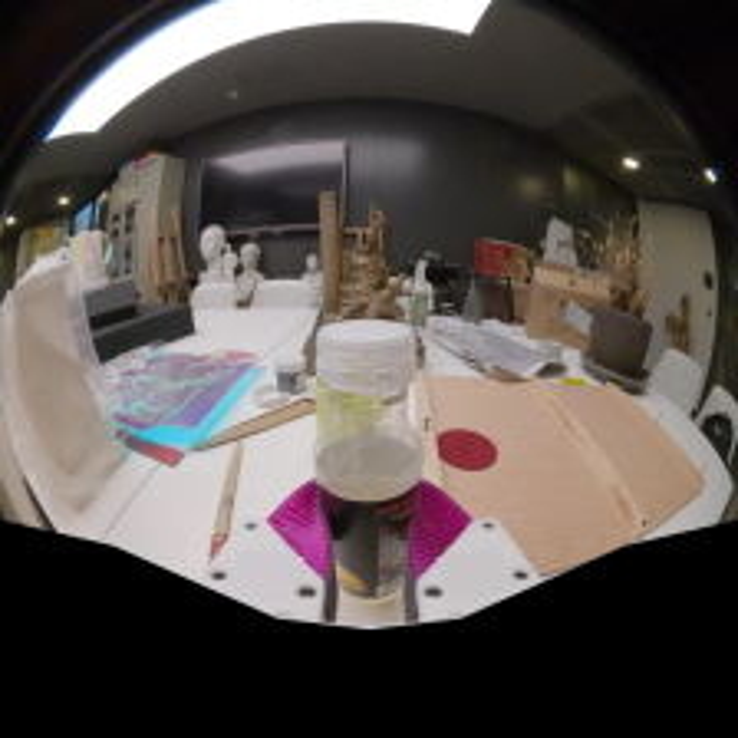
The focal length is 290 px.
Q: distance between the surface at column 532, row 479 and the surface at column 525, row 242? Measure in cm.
Around 283.2 cm.
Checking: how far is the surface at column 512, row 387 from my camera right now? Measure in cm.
Around 56.3 cm.
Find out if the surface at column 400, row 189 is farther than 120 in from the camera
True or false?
False.
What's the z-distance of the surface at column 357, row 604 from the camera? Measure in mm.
Around 171 mm.
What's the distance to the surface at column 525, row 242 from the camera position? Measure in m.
Around 2.374 m.
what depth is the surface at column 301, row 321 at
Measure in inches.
Around 39.8 in.
